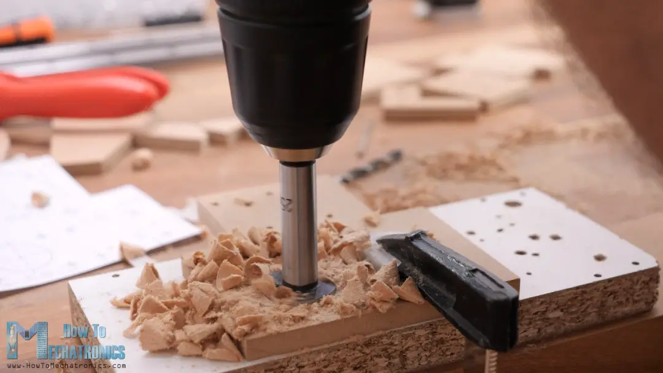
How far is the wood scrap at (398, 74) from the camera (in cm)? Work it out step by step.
Endpoints: (363, 74), (427, 74)
Actual size ~ 3.4 cm
Apparent size = 427 - 363 = 64 px
Focal length ~ 1500 px
Distance = focal length * actual size / apparent size = 1500 * 3.4 / 64 = 79.7 cm
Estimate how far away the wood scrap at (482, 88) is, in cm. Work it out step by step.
Endpoints: (420, 82), (528, 97)
Actual size ~ 5.5 cm
Apparent size = sqrt((528 - 420)**2 + (97 - 82)**2) = 109 px
Distance = focal length * actual size / apparent size = 1500 * 5.5 / 109 = 75.7 cm
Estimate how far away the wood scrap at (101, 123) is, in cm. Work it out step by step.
Endpoints: (51, 127), (152, 121)
Actual size ~ 4.5 cm
Apparent size = sqrt((152 - 51)**2 + (127 - 121)**2) = 101 px
Distance = focal length * actual size / apparent size = 1500 * 4.5 / 101 = 66.8 cm
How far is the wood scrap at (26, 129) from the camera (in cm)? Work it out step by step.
Endpoints: (1, 127), (52, 131)
Actual size ~ 2.3 cm
Apparent size = sqrt((52 - 1)**2 + (131 - 127)**2) = 51 px
Distance = focal length * actual size / apparent size = 1500 * 2.3 / 51 = 67.6 cm
